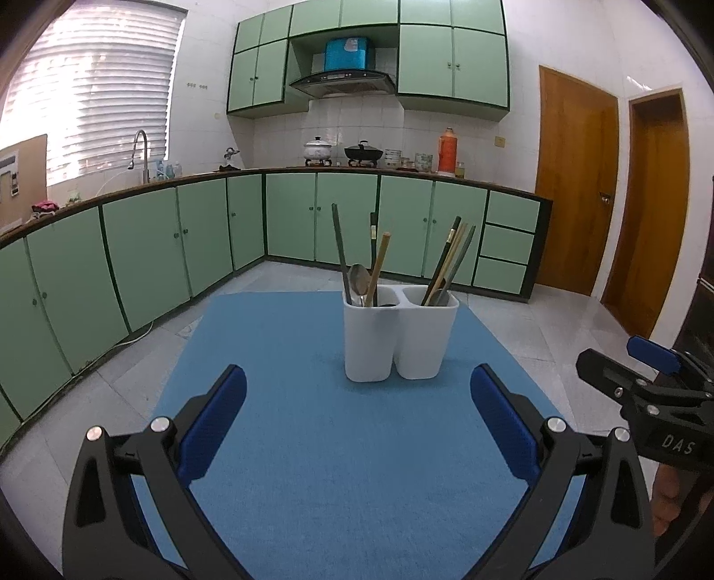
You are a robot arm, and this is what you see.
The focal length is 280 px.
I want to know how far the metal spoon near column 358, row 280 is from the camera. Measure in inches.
Looking through the camera, the metal spoon near column 358, row 280 is about 14.6 inches away.

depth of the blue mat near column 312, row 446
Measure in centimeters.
The range from the camera to the blue mat near column 312, row 446 is 27.6 centimeters.

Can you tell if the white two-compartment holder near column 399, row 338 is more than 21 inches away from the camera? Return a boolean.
False

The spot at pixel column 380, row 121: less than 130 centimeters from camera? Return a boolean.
False

